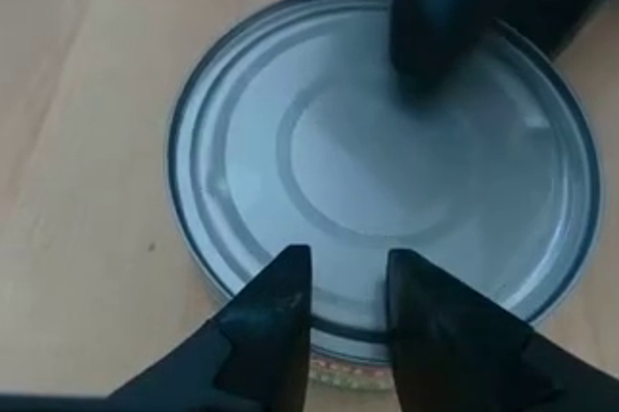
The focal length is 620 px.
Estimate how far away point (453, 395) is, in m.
0.072
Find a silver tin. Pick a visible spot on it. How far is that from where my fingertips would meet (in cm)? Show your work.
Where the fingertips would meet: at (339, 284), depth ≈ 11.0 cm
Silver tin: at (342, 165), depth ≈ 13.8 cm
Ahead = object depth − fingertip depth = 13.8 − 11.0 = 2.8 cm
Right of the fingertips ≈ 0.3 cm
Down from the fingertips ≈ -2.1 cm
Total distance = √(ahead² + right² + down²) = √(2.8² + 0.3² + (-2.1)²) = 3.5 cm
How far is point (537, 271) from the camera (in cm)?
12.6
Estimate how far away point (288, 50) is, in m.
0.150
